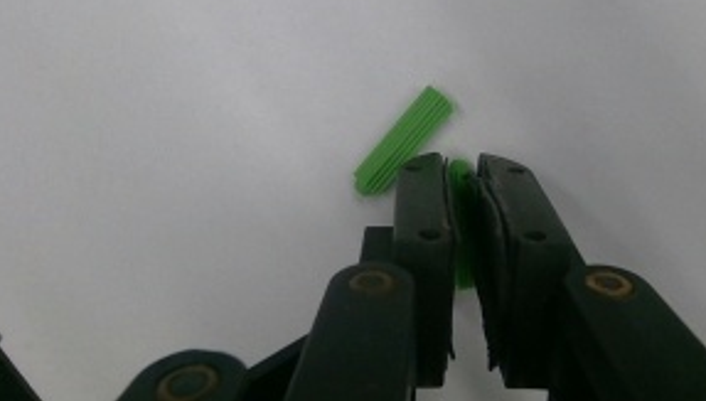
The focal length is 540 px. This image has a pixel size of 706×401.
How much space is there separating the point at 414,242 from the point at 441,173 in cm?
2.6

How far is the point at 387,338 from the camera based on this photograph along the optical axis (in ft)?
0.203

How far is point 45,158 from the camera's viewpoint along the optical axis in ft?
0.407

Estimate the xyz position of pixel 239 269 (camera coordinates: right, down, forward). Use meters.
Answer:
(-0.024, 0.015, 0.118)

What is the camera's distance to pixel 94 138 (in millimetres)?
122

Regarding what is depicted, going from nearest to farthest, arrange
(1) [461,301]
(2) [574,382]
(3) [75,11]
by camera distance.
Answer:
(2) [574,382]
(1) [461,301]
(3) [75,11]

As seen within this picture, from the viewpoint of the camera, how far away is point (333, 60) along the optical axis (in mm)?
112

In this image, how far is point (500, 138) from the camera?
0.107 metres

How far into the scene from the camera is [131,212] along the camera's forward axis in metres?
0.121

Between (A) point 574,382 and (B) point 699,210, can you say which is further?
(B) point 699,210

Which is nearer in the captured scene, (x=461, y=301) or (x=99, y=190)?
(x=461, y=301)

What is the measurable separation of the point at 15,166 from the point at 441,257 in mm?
101

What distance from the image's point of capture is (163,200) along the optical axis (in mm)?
120

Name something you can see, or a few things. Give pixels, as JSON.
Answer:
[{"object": "green plug", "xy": [463, 178]}]

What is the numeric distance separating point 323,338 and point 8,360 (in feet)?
0.326

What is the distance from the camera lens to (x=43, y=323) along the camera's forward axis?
0.126 metres

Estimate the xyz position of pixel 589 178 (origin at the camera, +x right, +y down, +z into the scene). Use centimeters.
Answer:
(4.8, -0.5, 10.4)

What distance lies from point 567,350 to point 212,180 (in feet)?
0.261
